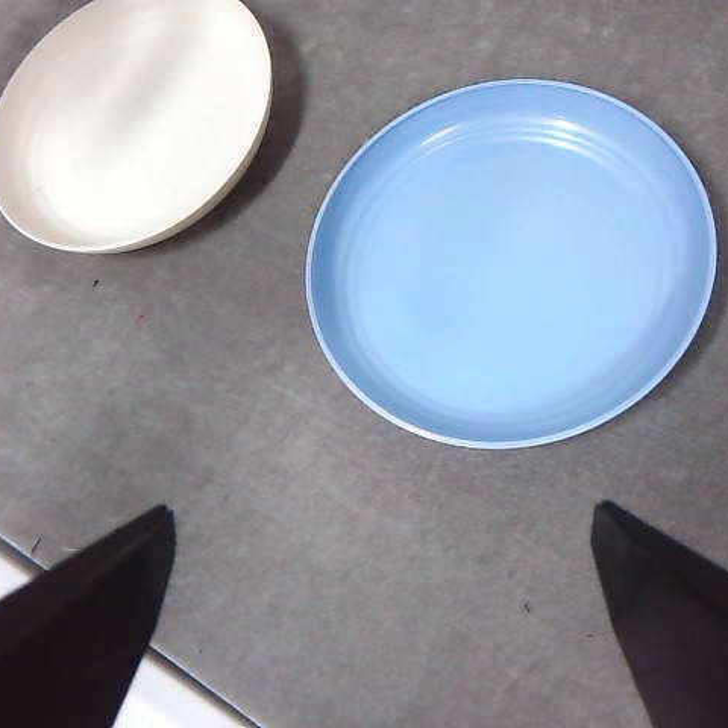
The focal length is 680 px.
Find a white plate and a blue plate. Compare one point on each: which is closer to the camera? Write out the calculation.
White plate: pixel (128, 122), depth ≈ 44.7 cm
Blue plate: pixel (510, 258), depth ≈ 35.9 cm
Depths: 35.9 < 44.7
Closer to the camera: blue plate
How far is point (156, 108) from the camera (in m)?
0.444
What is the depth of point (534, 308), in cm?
34.7
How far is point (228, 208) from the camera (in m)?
0.420
